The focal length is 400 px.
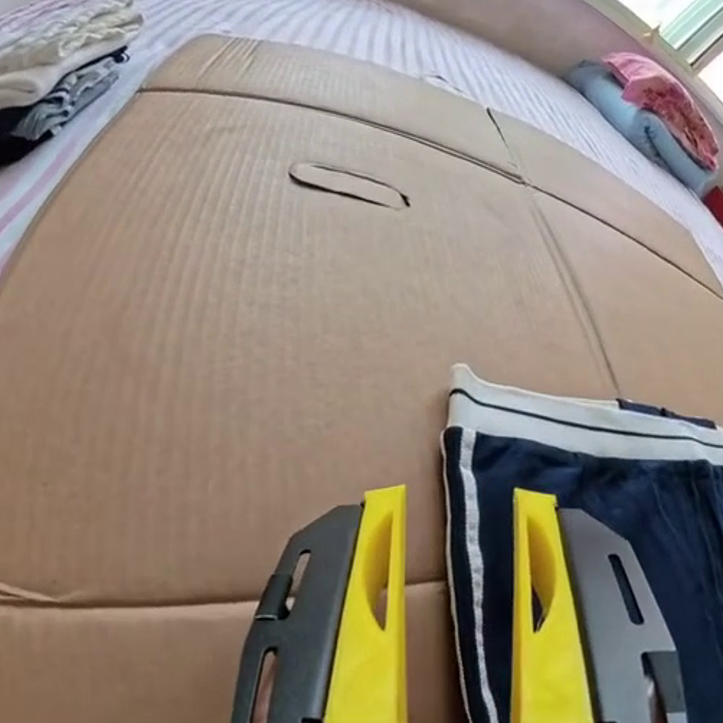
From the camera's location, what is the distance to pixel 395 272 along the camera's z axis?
18.28 inches

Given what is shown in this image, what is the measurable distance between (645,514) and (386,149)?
65.3 cm

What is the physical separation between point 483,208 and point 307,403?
1.576ft

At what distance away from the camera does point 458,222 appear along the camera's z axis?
581 millimetres

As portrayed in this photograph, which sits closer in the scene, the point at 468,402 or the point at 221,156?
the point at 468,402

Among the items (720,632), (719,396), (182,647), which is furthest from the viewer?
(719,396)

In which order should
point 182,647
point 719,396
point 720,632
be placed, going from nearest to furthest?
point 182,647 < point 720,632 < point 719,396

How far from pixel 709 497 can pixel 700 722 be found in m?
0.31

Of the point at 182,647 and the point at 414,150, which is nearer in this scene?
the point at 182,647

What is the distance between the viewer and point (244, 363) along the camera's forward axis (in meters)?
0.34

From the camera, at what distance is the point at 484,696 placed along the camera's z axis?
201 mm

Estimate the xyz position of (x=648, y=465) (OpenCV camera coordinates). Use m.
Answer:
(0.341, 0.106, 0.390)

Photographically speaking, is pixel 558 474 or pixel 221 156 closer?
pixel 558 474

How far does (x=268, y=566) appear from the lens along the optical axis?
249 mm

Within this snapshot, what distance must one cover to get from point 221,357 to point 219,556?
159 mm

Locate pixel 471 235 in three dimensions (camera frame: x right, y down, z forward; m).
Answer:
(0.149, -0.187, 0.572)

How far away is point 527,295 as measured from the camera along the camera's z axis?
0.54 metres

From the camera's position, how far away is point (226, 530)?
25.5cm

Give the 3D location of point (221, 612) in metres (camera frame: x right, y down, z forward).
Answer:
(-0.099, 0.152, 0.221)

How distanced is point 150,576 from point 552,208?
2.842 feet

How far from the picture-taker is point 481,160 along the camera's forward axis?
2.479 ft

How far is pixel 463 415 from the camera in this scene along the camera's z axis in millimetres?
339

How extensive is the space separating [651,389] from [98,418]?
27.48 inches
